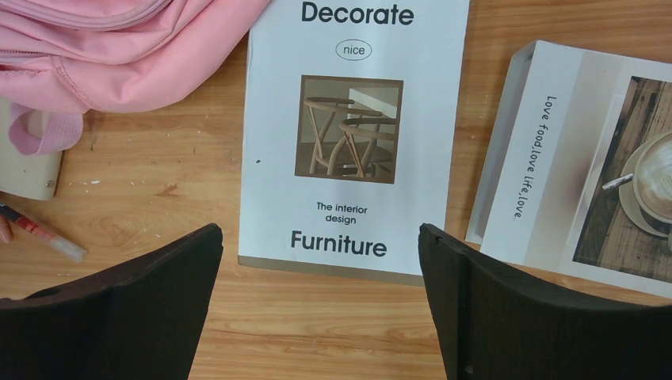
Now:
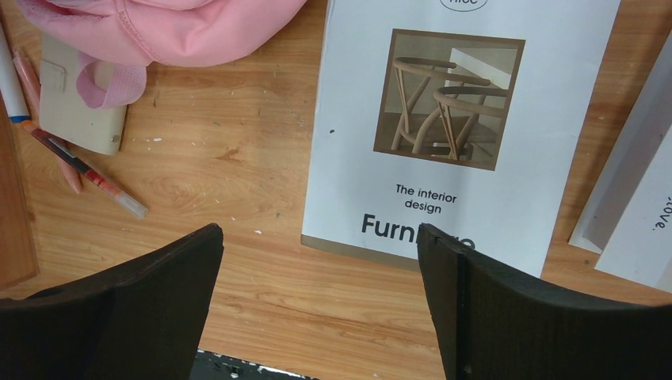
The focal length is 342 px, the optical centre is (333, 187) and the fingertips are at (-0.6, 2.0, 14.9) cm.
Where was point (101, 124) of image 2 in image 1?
[34, 170]
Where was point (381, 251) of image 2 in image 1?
[309, 262]
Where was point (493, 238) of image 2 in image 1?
[400, 241]
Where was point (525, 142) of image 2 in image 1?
[413, 159]
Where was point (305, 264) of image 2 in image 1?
[246, 287]
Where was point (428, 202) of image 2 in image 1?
[344, 215]
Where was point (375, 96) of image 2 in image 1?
[292, 129]
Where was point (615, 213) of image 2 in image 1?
[487, 209]
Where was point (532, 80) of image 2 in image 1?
[413, 110]
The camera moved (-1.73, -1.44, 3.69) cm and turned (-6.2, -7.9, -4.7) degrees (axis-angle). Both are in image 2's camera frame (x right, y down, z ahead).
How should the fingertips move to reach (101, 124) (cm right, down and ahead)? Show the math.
Same point in image 1: (34, 170)
Lens distortion: small
Without the rotation = (34, 170) rotated by (6.2, 7.9, 4.7) degrees = (109, 116)
Shift in x = 109 - 101 = 8 px, too small to triangulate
Depth ≈ 29.7 cm
Right of the camera ≈ -20.4 cm
Down from the camera ≈ -5.6 cm
Offset = (right, down, depth) - fingertips = (-20.4, -5.6, 29.7) - (-0.6, 2.0, 14.9) = (-19.8, -7.6, 14.8) cm
Is that point where the fingertips would close? no
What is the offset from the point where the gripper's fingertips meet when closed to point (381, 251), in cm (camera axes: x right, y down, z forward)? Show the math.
Same point in image 1: (309, 262)
Lens distortion: small
Without the rotation = (309, 262) rotated by (6.2, 7.9, 4.7) degrees = (352, 224)
Shift in x = 352 - 381 = -29 px
Pixels from centre = 352 - 333 = 19 px
Depth = (focal length * move right - pixels from centre * move ahead) / shift = (342 * (-1.73) - 19 * 3.69) / (-29) = (-591.66 - 70.11) / (-29) = -661.77 / (-29) = 22.8 cm
Right of the camera = (x - centre x) * depth / focal length = (381 - 333) * 22.8 / 342 = 3.2 cm
Down from the camera = (y - centre y) * depth / focal length = (251 - 187) * 22.8 / 342 = 4.3 cm
Offset = (right, down, depth) - fingertips = (3.2, 4.3, 22.8) - (-0.6, 2.0, 14.9) = (3.8, 2.3, 7.9) cm
Is that point where the fingertips would close? no
